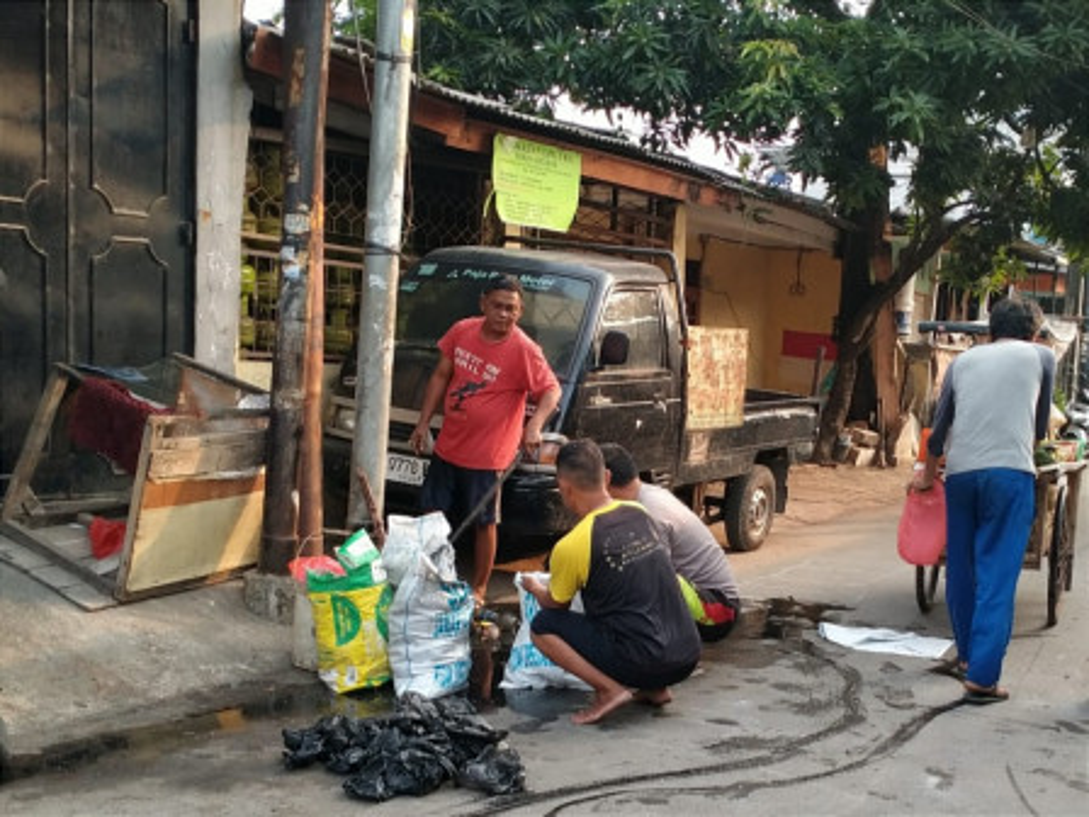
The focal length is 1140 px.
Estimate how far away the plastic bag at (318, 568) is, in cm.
508.2
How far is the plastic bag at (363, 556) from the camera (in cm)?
494.5
